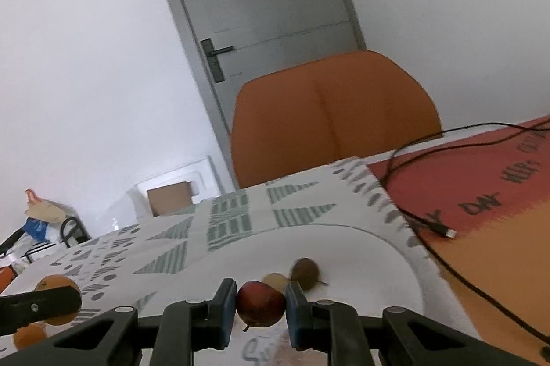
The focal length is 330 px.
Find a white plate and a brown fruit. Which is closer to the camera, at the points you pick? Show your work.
White plate: at (367, 274), depth ≈ 22.1 cm
Brown fruit: at (259, 303), depth ≈ 11.6 cm
Depths: 11.6 < 22.1
Closer to the camera: brown fruit
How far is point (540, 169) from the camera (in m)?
0.296
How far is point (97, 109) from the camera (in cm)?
157.4
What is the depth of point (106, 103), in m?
1.563
